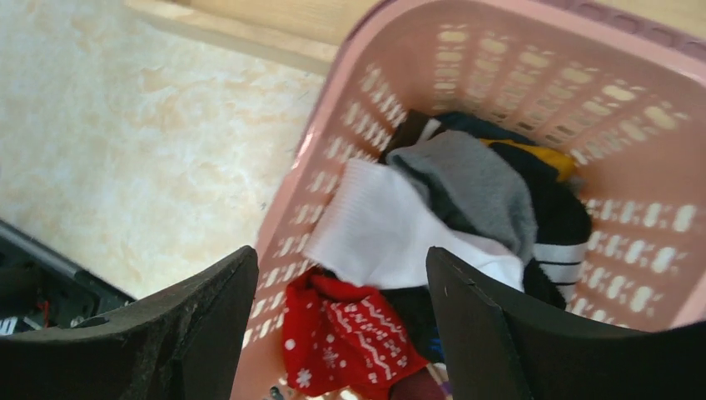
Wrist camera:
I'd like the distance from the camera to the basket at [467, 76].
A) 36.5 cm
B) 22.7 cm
B) 22.7 cm
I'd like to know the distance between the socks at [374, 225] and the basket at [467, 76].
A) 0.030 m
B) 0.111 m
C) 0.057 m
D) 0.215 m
B) 0.111 m
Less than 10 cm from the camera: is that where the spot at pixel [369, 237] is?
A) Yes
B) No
B) No
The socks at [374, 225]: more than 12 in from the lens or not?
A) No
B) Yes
A) No
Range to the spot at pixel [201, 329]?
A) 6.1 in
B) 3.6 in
B) 3.6 in
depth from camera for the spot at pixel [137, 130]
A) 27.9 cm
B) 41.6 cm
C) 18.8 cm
B) 41.6 cm
